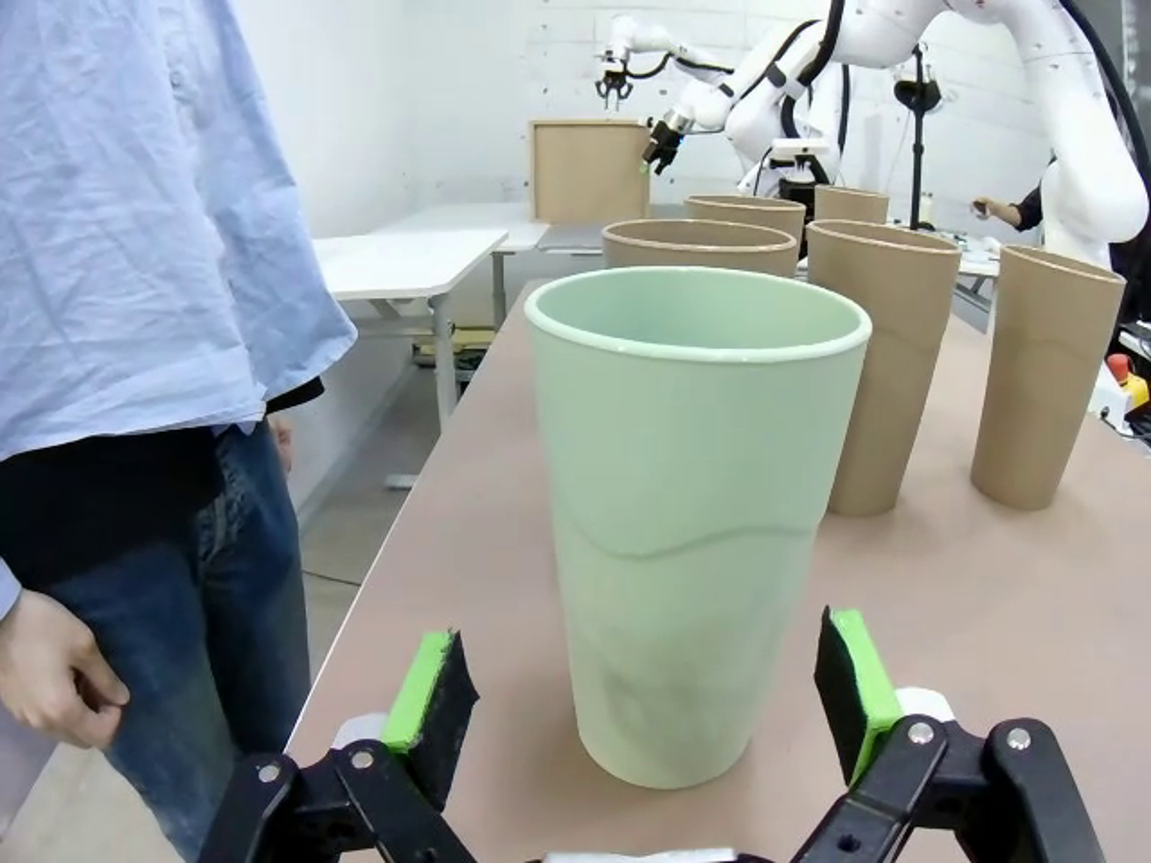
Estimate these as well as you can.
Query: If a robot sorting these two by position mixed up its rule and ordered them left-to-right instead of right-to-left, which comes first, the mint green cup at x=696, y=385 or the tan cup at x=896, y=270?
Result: the mint green cup
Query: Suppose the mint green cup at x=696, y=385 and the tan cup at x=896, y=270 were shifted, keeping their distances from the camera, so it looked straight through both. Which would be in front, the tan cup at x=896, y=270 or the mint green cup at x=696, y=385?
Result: the mint green cup
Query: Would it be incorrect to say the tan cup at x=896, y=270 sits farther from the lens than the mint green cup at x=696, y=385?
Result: no
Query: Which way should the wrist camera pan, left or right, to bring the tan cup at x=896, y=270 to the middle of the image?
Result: right
